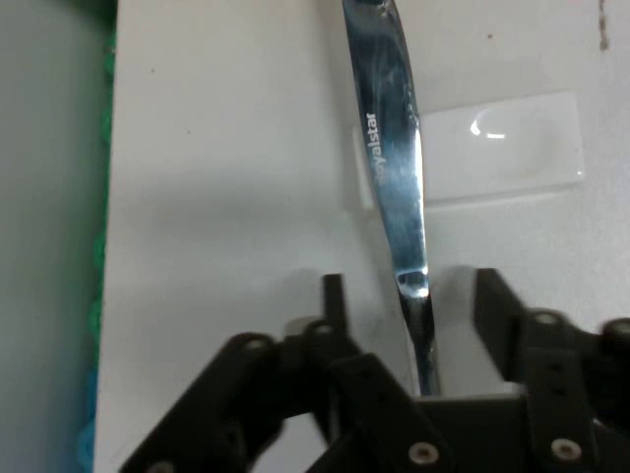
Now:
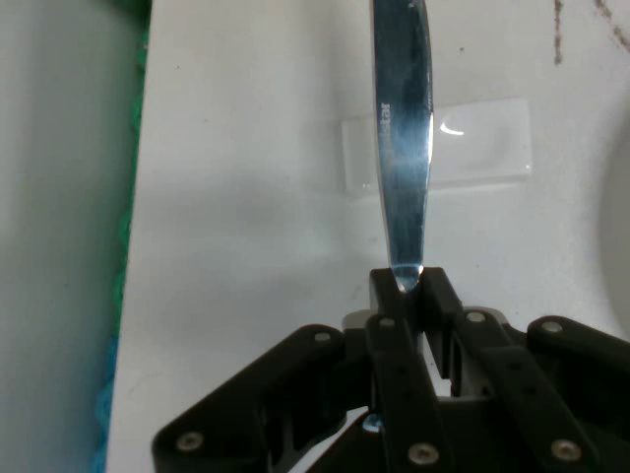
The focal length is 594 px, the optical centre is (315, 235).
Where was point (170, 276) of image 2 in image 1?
[155, 317]
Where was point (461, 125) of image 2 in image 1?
[497, 126]
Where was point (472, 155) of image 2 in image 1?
[513, 161]
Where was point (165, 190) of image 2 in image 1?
[145, 216]
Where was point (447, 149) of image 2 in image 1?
[481, 154]
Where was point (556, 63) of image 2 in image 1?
[602, 49]
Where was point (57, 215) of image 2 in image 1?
[22, 241]
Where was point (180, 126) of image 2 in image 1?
[159, 140]
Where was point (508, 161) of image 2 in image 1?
[557, 167]
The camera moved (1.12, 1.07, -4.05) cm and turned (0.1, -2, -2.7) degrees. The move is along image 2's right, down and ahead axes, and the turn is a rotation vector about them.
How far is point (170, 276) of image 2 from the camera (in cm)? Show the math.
Match in image 1: (155, 317)
Lens distortion: small
Without the rotation = (155, 317) rotated by (-0.1, 2, 2.7) degrees = (173, 310)
Disparity in y = 310 − 276 = 34 px
Pixels from centre = 310 − 235 = 75 px
Depth = (focal length × move down − pixels from centre × move ahead) / disparity = (594 × 1.07 − 75 × (-4.05)) / 34 = (635.58 − (-303.75)) / 34 = 939.33 / 34 = 27.6 cm
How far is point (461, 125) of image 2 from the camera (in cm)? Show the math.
Match in image 1: (497, 126)
Lens distortion: small
Without the rotation = (497, 126) rotated by (-0.1, 2, 2.7) degrees = (525, 135)
Disparity in x = 525 − 461 = 64 px
Pixels from centre = 525 − 315 = 210 px
Depth = (focal length × move right − pixels from centre × move ahead) / disparity = (594 × 1.12 − 210 × (-4.05)) / 64 = (665.28 − (-850.5)) / 64 = 1515.78 / 64 = 23.7 cm
